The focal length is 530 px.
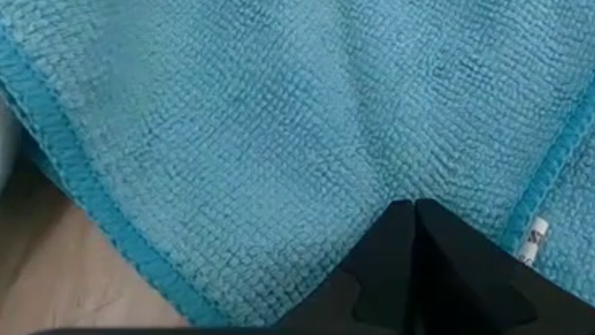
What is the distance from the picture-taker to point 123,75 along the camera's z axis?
0.108m

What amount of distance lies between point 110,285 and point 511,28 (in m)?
0.098

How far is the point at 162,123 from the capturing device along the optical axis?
10.8cm

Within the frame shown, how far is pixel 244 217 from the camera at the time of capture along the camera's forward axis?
102mm

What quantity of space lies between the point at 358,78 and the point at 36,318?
0.077 m

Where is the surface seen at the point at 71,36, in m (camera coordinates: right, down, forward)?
(-0.043, -0.025, 0.104)

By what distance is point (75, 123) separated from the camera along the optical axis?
102 millimetres

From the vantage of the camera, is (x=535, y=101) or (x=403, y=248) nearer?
(x=403, y=248)

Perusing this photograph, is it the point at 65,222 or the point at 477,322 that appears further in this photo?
the point at 65,222

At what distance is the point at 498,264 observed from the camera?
73 mm

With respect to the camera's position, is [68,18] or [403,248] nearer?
[403,248]

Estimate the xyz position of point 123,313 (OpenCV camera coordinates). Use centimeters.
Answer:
(-3.2, 2.7, 10.4)

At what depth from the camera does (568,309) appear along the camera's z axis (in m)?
0.059

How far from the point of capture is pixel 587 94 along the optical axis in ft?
0.346

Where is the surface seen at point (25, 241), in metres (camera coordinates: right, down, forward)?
(-0.052, 0.014, 0.108)

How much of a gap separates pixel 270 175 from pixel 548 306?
5.9cm

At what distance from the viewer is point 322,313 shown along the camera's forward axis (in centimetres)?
6.3

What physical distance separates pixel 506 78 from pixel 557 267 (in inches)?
1.60

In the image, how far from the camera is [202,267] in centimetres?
9.9

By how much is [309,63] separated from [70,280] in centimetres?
6.3

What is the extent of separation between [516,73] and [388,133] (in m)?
0.032
